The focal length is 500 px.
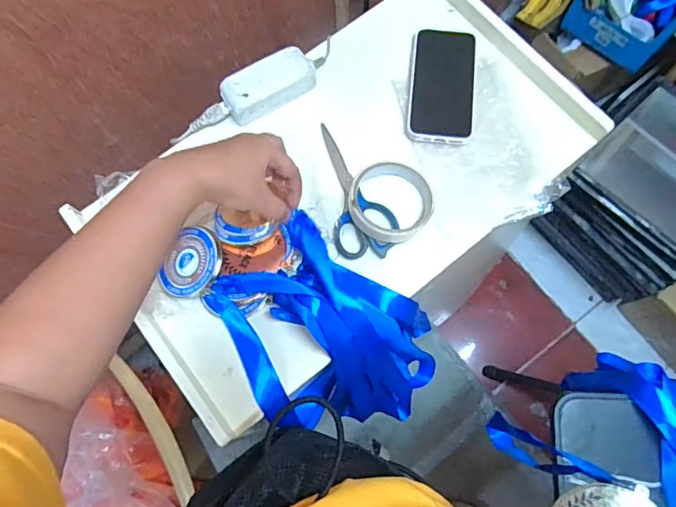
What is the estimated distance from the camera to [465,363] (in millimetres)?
1290

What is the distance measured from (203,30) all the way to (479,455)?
106.8 cm

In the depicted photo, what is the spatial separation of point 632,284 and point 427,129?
0.849 meters

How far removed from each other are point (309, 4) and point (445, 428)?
3.218 feet

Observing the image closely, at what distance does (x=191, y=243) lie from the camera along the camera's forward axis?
51.8 centimetres

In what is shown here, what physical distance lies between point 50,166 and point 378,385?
0.531 m

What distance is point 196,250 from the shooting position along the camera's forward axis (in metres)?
0.513

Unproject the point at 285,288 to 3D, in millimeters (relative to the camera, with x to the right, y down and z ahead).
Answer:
(-52, 35, 494)

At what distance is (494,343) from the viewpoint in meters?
1.310

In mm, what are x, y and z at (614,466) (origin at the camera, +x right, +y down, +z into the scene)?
(319, 246, 580)

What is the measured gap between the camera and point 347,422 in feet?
3.867

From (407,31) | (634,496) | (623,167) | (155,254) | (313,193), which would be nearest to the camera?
(634,496)

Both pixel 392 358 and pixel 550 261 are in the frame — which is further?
pixel 550 261

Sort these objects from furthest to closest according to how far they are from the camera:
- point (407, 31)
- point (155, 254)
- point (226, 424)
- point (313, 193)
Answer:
point (407, 31)
point (313, 193)
point (226, 424)
point (155, 254)

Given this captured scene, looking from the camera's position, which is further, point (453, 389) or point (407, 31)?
point (453, 389)

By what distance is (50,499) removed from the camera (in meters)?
0.246

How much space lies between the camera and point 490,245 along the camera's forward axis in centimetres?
125.0

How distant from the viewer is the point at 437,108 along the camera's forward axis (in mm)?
568

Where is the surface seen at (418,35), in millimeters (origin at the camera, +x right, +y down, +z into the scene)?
(97, -261, 602)

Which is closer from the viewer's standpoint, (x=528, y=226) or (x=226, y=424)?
(x=226, y=424)

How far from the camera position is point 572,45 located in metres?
1.172

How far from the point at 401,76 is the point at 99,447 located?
561 mm

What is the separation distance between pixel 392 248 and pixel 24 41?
452 mm
